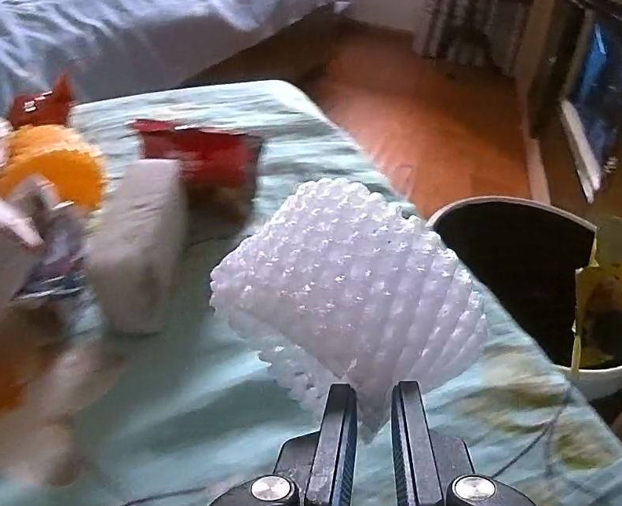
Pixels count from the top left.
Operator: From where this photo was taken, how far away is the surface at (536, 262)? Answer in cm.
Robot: 41.9 cm
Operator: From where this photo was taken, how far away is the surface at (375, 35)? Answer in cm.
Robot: 256.4 cm
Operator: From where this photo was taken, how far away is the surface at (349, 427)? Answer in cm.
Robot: 9.6 cm
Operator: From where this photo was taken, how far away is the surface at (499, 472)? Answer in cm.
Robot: 17.0 cm
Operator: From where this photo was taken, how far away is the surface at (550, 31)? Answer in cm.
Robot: 138.4 cm
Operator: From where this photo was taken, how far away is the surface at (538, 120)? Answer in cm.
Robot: 126.5 cm
